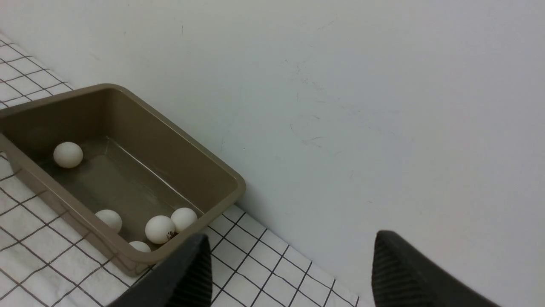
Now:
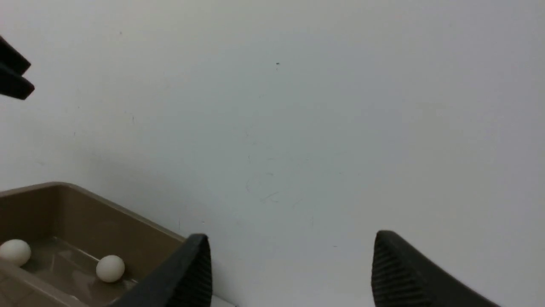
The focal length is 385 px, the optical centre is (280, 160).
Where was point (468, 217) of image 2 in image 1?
[525, 209]
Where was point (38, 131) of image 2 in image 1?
[90, 23]
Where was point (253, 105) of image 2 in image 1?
[310, 37]
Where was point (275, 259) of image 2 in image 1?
[309, 198]
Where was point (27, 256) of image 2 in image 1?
[80, 159]
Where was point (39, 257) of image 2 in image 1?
[91, 158]
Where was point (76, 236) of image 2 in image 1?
[126, 138]
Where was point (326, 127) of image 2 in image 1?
[389, 79]
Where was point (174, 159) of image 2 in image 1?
[220, 80]
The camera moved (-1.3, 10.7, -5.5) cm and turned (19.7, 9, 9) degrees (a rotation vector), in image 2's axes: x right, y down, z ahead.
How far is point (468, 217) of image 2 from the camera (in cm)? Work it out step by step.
In image 1: (525, 209)
Lens distortion: small
With the camera's turn undone = (525, 209) rotated by (-19.7, -9, -9) degrees = (479, 308)
Parallax in y = 308 - 217 = 91 px
Pixels from centre = 308 - 160 = 148 px
Depth = (focal length * move down - pixels from centre * move ahead) / parallax = (385 * 10.7 - 148 * (-5.5)) / 91 = (4119.5 - (-814)) / 91 = 4933.5 / 91 = 54.2 cm
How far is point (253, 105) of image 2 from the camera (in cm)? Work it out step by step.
In image 1: (310, 37)
Lens distortion: small
With the camera's turn undone = (310, 37) rotated by (-19.7, -9, -9) degrees = (240, 175)
Parallax in y = 175 - 105 = 70 px
Pixels from centre = 175 - 160 = 15 px
Depth = (focal length * move down - pixels from centre * move ahead) / parallax = (385 * 10.7 - 15 * (-5.5)) / 70 = (4119.5 - (-82.5)) / 70 = 4202 / 70 = 60.0 cm
